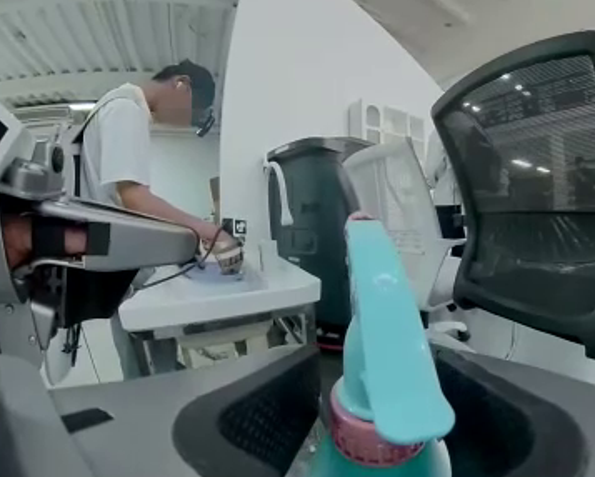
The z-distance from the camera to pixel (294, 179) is 126 centimeters.
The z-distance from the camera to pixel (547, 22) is 230 centimeters.
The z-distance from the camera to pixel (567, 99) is 23 centimeters.
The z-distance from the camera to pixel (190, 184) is 406 centimeters.
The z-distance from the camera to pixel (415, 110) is 278 centimeters.
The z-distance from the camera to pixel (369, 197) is 97 centimeters.
